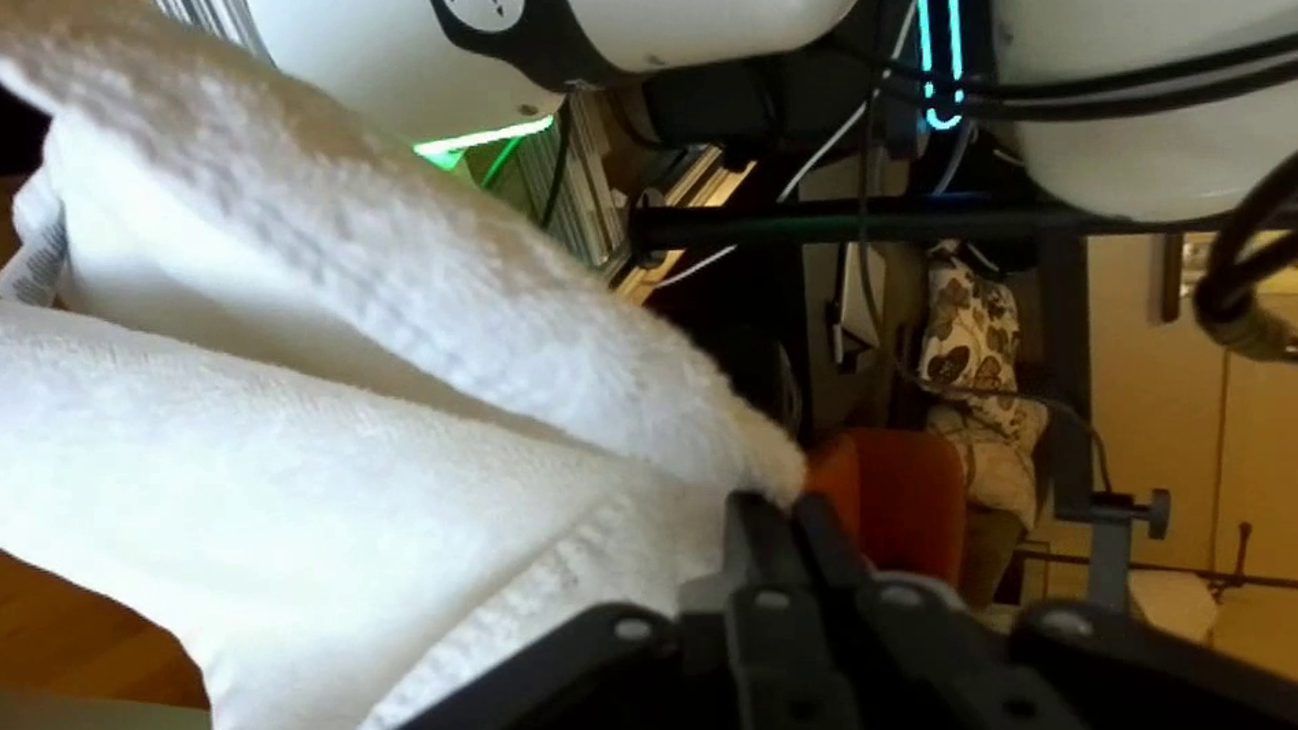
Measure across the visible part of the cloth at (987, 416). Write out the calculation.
True size ≈ 86.1 cm
Endpoints: (969, 268), (998, 508)
Size in the image = √((998 − 969)² + (508 − 268)²) = 242 px
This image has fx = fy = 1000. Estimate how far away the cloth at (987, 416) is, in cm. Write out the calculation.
Depth = focal length × true size ÷ size in the image = 1000 × 86.1 ÷ 242 = 355.8 cm
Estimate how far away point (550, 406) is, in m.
0.167
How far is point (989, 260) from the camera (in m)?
3.602
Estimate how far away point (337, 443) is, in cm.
17.7
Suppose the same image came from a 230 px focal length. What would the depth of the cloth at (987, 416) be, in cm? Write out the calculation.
Depth = focal length × true size ÷ size in the image = 230 × 86.1 ÷ 242 = 81.8 cm
